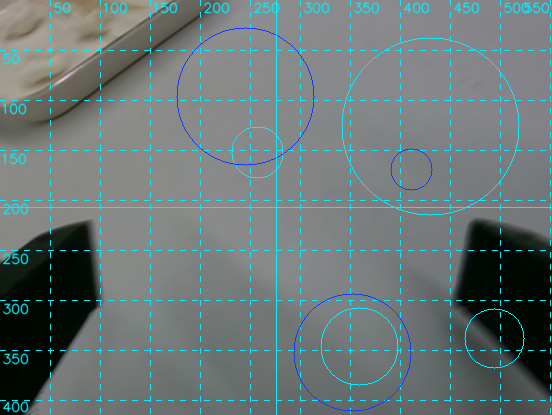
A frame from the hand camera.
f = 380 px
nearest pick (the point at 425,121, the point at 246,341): The point at 246,341.
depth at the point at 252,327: 10.9 centimetres.
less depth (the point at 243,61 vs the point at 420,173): The point at 420,173.
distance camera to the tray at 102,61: 17.0 centimetres.
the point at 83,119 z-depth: 17.0 centimetres.
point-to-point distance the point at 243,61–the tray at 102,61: 6.7 centimetres.
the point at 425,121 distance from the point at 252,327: 10.0 centimetres.
